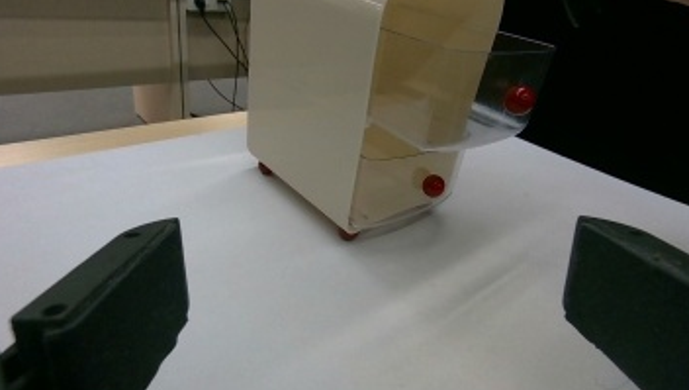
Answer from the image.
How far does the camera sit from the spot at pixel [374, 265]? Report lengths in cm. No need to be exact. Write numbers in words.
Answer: thirty-two centimetres
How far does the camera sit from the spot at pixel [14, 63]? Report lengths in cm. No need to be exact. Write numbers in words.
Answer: one hundred thirty centimetres
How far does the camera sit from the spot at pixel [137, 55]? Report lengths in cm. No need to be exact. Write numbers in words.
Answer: one hundred forty-seven centimetres
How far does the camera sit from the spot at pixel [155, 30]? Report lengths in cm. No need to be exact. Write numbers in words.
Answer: one hundred forty-six centimetres
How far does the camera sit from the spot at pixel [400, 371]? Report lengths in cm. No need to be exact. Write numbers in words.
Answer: twenty-four centimetres
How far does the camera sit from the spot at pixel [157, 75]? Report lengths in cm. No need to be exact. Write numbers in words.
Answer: one hundred fifty-four centimetres
